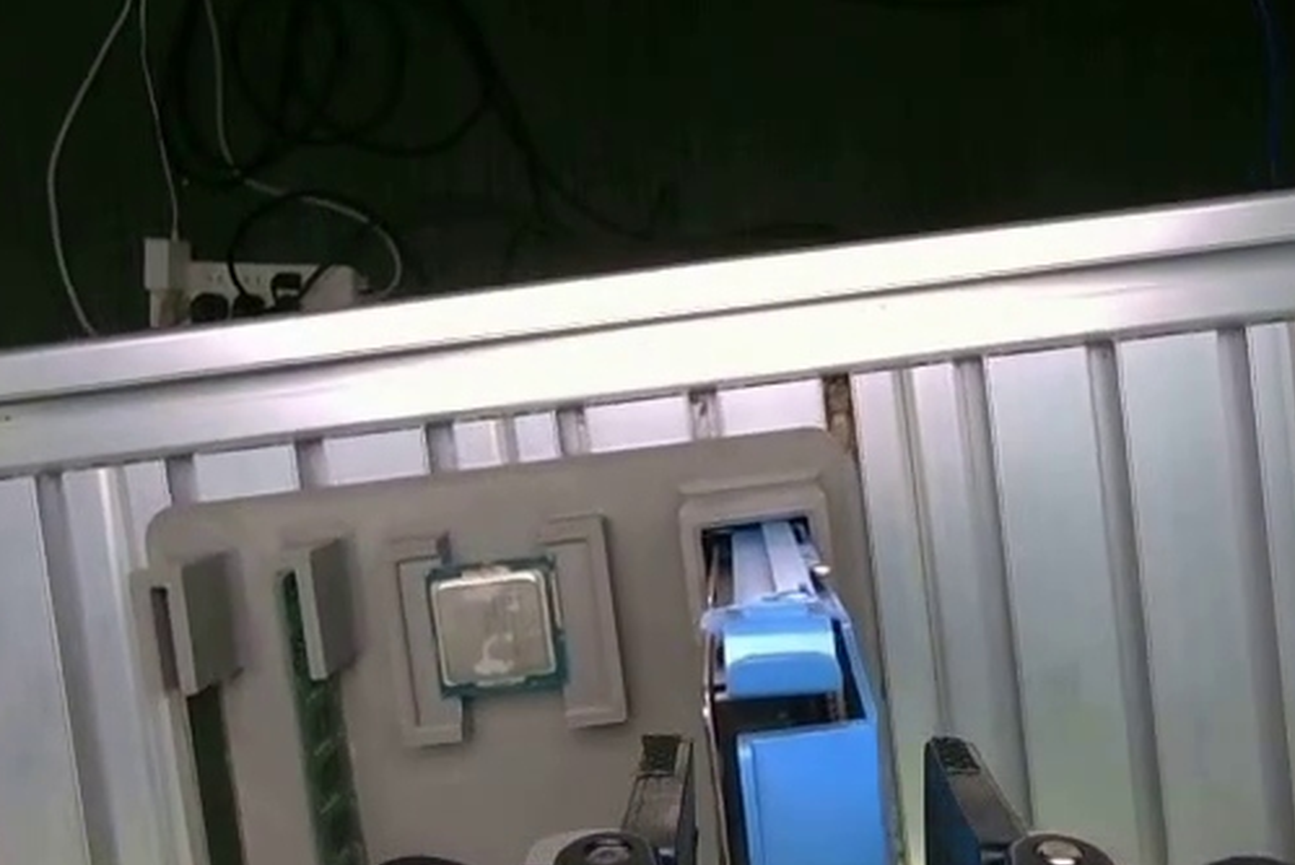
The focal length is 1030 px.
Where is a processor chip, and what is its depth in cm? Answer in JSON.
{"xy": [489, 622], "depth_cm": 28.7}
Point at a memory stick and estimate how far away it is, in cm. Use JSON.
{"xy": [320, 736], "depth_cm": 28.4}
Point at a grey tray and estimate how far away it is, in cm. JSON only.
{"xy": [624, 487], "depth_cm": 29.9}
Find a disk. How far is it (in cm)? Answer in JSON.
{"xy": [790, 772], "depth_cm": 14.9}
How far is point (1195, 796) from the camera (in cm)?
31.0
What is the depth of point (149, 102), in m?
1.138
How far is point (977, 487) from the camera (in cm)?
30.7
